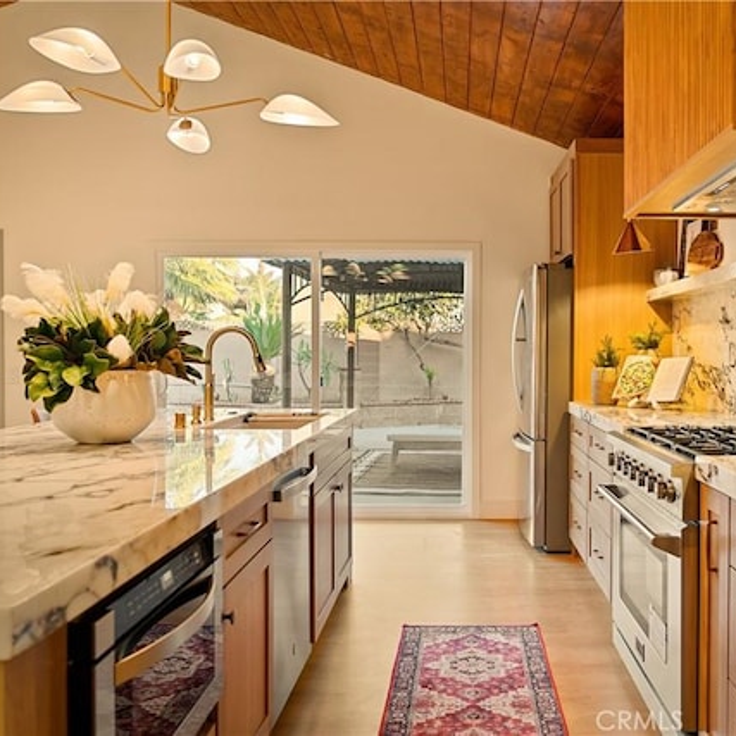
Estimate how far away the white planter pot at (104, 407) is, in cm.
185.0
